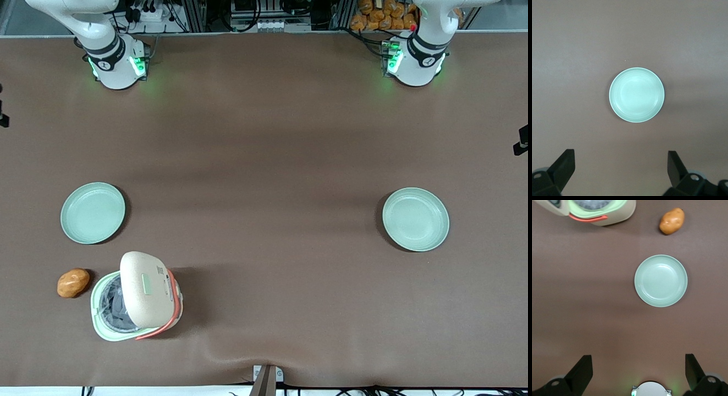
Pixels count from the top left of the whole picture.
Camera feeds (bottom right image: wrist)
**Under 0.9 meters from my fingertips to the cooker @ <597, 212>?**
Yes.

